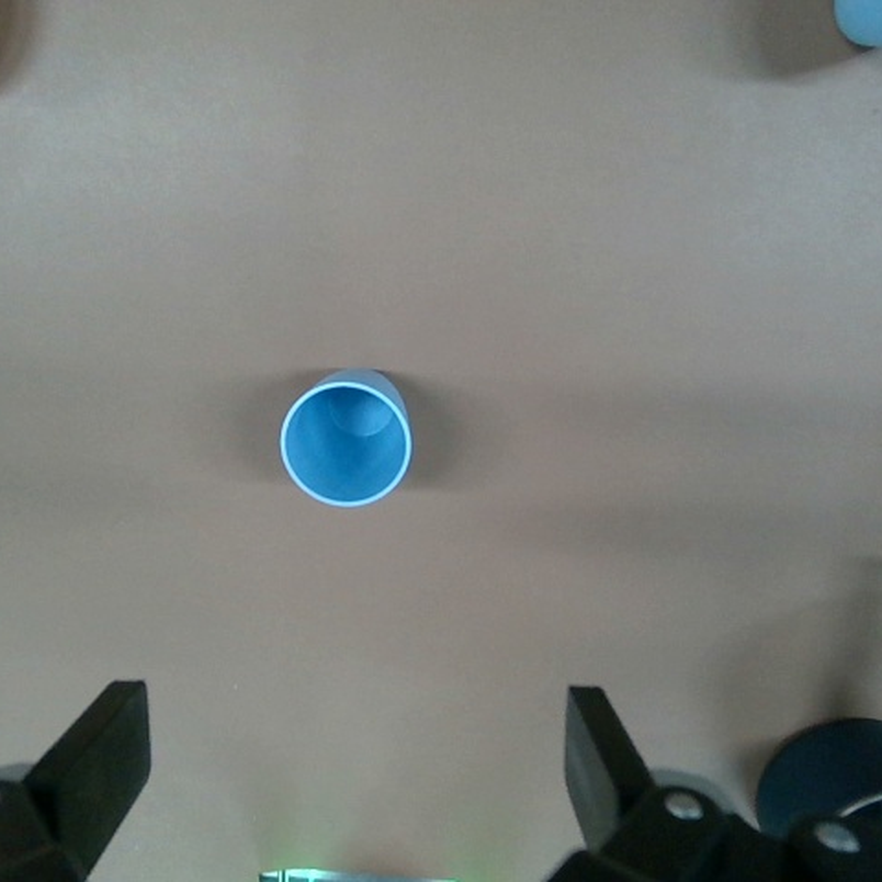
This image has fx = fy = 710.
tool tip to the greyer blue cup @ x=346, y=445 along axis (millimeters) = 354
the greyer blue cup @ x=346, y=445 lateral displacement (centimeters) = left 3.2
